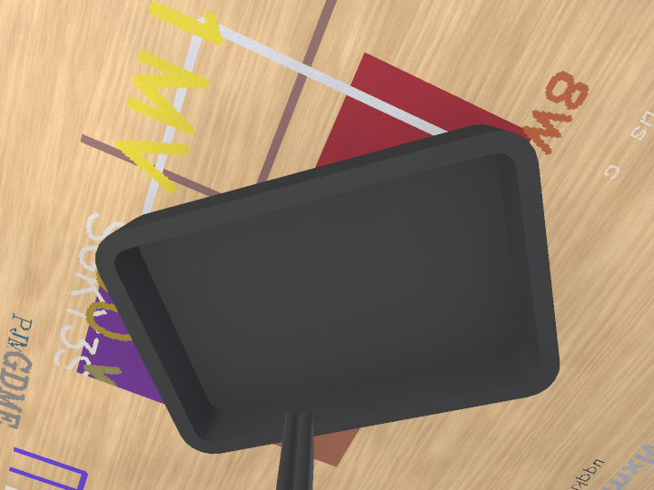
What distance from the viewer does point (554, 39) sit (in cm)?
14.5

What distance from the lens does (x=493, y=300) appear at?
17.8 centimetres

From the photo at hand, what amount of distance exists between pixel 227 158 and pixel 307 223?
40 mm

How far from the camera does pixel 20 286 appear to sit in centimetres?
18.9

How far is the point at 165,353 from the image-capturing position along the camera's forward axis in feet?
0.582

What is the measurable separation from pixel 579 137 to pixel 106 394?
0.237 m

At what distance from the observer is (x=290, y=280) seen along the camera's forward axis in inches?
7.03

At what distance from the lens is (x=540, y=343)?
0.162 meters

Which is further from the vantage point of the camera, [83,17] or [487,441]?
[487,441]

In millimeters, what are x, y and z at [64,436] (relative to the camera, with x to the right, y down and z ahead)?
(-136, 99, 219)

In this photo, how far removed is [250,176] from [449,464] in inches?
6.81

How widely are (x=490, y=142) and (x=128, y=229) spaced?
0.421ft

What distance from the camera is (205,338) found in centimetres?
19.1

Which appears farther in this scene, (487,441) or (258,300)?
(487,441)

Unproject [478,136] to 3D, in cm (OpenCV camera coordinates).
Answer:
(4.9, -3.5, 13.6)

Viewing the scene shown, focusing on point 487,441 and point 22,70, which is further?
point 487,441

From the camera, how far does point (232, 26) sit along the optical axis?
14.8cm
